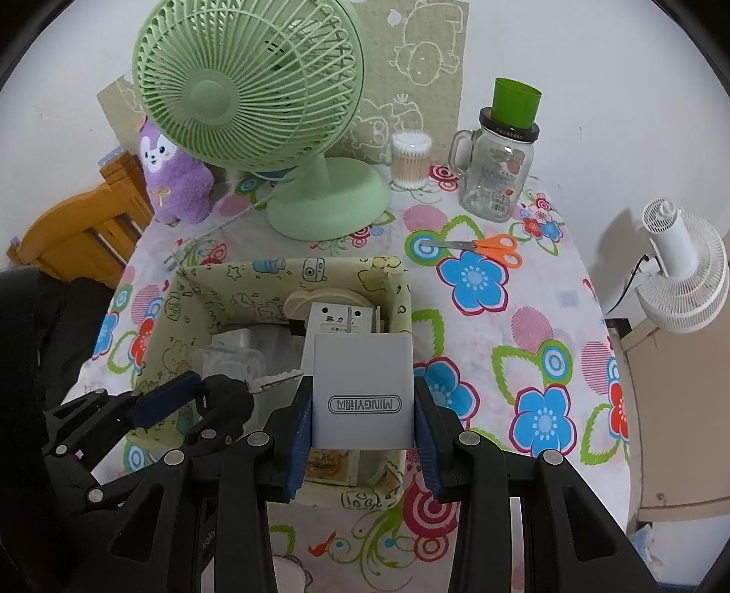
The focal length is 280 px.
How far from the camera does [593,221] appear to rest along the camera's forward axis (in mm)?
487

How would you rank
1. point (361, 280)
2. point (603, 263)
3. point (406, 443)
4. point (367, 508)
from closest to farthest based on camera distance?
point (406, 443), point (367, 508), point (361, 280), point (603, 263)

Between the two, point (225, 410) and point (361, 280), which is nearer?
point (225, 410)

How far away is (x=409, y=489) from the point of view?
193 mm

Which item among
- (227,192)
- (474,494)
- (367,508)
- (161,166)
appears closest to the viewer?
(474,494)

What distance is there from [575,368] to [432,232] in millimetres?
232

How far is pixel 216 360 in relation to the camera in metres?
0.202

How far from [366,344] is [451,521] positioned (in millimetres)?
194

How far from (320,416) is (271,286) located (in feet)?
0.458

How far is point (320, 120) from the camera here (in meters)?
0.188

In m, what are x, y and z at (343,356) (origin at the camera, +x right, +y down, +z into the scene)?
(-0.008, 0.023, 0.106)

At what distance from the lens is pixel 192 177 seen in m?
0.341

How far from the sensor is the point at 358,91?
17.2 cm

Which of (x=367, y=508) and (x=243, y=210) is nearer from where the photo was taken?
(x=367, y=508)

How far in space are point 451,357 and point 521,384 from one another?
0.076 meters

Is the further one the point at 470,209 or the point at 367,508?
the point at 470,209

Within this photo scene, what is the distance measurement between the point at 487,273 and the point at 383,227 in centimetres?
13.9

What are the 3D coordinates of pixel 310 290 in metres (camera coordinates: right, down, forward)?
(-0.042, -0.004, 0.213)

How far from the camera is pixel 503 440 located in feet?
0.680

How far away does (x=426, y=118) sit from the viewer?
36.3cm

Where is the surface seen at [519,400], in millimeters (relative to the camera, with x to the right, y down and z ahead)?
(145, 95, 225)

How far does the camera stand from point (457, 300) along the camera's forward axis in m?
0.286

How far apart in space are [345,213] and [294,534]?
35.1 centimetres
